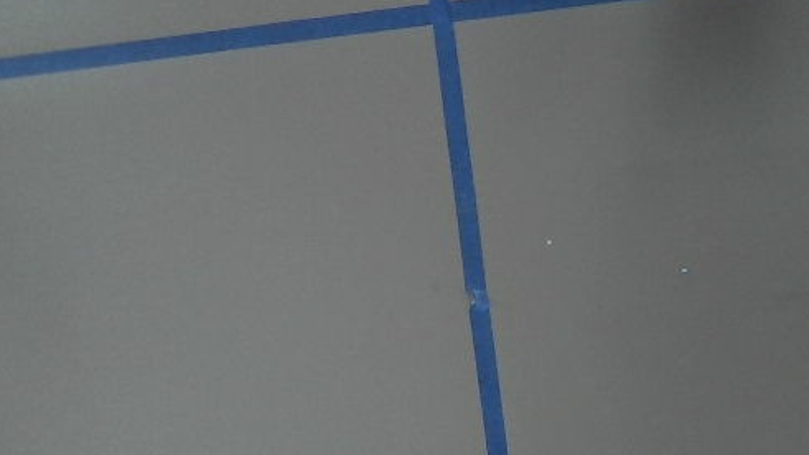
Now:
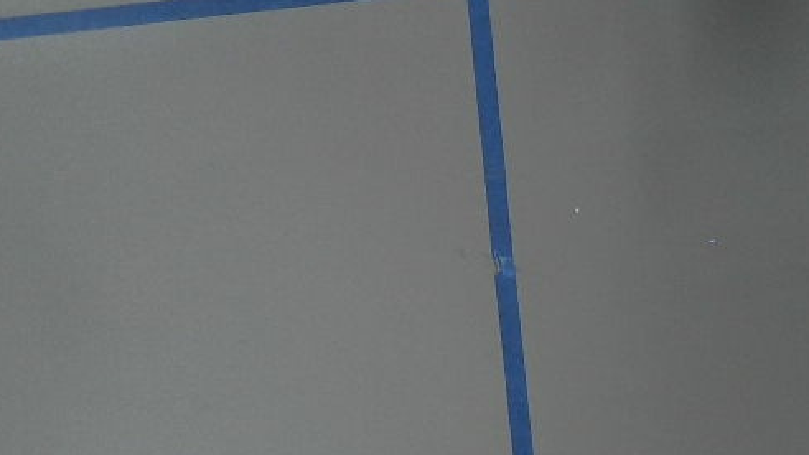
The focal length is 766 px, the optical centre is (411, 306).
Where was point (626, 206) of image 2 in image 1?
[597, 237]
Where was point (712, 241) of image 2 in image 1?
[682, 269]
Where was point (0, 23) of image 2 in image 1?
out of view
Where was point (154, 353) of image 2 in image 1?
[131, 393]
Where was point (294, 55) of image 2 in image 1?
[263, 93]
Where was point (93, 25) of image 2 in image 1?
[61, 67]
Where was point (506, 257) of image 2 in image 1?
[480, 290]
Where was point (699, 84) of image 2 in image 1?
[666, 115]
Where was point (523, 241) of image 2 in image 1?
[495, 273]
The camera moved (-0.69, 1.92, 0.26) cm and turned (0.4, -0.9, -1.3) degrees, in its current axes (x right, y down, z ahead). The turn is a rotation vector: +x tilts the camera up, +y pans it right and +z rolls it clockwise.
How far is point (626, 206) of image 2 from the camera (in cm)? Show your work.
In image 1: (597, 237)
Lens distortion: small
With the camera's turn undone = (597, 237) rotated by (-0.4, 0.9, 1.3) degrees = (611, 247)
Parallax in y = 247 - 206 = 41 px
Pixels from centre = 247 - 306 = -59 px
Depth = (focal length * move down - pixels from centre * move ahead) / parallax = (766 * 1.92 - (-59) * 0.26) / 41 = (1470.72 - (-15.34)) / 41 = 1486.06 / 41 = 36.2 cm
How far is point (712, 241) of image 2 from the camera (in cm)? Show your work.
In image 1: (682, 269)
Lens distortion: small
With the camera's turn undone = (682, 269) rotated by (-0.4, 0.9, 1.3) degrees = (696, 280)
Parallax in y = 280 - 241 = 39 px
Pixels from centre = 280 - 306 = -26 px
Depth = (focal length * move down - pixels from centre * move ahead) / parallax = (766 * 1.92 - (-26) * 0.26) / 39 = (1470.72 - (-6.76)) / 39 = 1477.48 / 39 = 37.9 cm
